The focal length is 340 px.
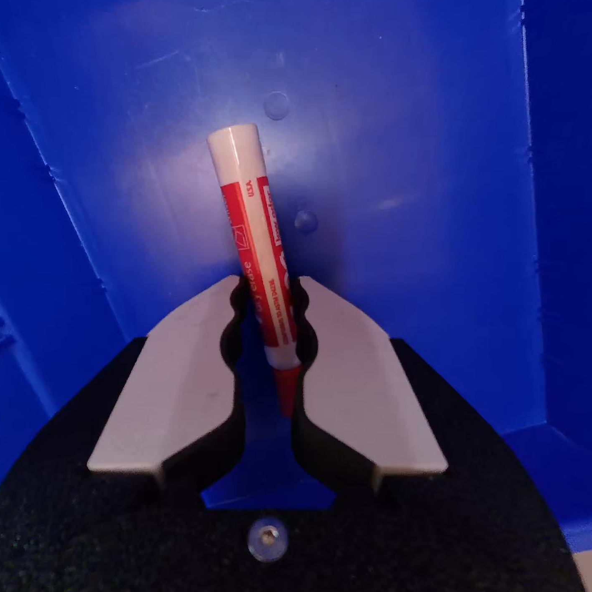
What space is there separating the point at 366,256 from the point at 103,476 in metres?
0.121

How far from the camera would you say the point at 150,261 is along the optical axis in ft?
0.453

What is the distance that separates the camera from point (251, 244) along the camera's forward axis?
12.0 cm

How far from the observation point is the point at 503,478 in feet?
0.205

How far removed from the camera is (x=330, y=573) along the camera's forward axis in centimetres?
4.5

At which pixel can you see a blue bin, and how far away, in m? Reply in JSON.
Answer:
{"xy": [87, 82], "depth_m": 0.120}

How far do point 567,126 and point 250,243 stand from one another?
0.117m

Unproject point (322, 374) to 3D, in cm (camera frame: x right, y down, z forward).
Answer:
(0.6, 1.9, 8.2)

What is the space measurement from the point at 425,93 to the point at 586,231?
77 millimetres

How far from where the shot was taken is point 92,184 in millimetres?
128

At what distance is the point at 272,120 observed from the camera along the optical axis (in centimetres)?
12.9

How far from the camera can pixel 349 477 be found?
0.217 feet

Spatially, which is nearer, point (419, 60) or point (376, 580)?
point (376, 580)

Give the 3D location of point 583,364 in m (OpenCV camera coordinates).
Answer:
(0.118, 0.029, 0.148)

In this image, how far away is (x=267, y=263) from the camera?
0.402 ft

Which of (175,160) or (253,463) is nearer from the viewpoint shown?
(175,160)

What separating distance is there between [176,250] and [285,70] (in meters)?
0.079
